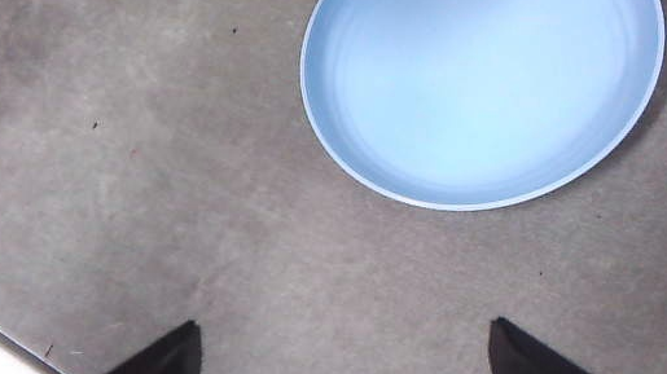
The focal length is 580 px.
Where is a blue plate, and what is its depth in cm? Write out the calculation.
Pixel: (483, 48)
Endpoints: (302, 53), (662, 53)
Size in the image = 662 − 302 = 360 px
Physical size ≈ 20.1 cm
Distance = focal length × physical size / size in the image = 580 × 20.1 / 360 = 32.4 cm
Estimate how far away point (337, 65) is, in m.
0.374
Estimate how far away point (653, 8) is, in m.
0.309
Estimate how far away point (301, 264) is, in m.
0.349
